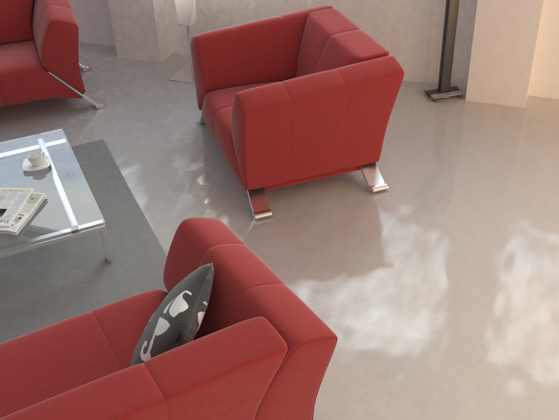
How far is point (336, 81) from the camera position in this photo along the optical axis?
3982 millimetres

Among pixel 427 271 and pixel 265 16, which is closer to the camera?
pixel 427 271

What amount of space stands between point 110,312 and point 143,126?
2375 millimetres

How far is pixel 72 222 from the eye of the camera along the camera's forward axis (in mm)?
3684

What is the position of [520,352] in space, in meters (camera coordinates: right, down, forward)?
(1.05, 0.62, 3.25)

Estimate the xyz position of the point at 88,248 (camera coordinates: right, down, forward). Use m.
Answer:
(-1.02, 0.21, 3.98)

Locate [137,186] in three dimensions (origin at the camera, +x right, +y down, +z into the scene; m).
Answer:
(-0.85, -0.14, 4.49)

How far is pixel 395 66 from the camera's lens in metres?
4.06

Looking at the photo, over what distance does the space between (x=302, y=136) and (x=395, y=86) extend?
567 mm

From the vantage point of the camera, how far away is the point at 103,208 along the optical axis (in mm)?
4292

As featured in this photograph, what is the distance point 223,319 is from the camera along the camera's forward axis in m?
2.64

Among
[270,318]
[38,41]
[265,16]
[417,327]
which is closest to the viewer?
[270,318]

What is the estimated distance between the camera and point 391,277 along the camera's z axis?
370 cm

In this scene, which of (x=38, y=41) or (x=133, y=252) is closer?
(x=133, y=252)

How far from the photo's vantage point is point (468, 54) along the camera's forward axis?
5292 millimetres

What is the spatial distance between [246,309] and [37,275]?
169cm

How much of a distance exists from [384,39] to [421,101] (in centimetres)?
56

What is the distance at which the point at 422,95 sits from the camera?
5.36m

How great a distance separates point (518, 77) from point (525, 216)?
4.43 ft

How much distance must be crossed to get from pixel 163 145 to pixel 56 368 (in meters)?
2.39

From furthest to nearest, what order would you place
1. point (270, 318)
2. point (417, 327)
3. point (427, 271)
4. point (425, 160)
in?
point (425, 160) → point (427, 271) → point (417, 327) → point (270, 318)

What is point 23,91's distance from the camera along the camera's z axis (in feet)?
16.7
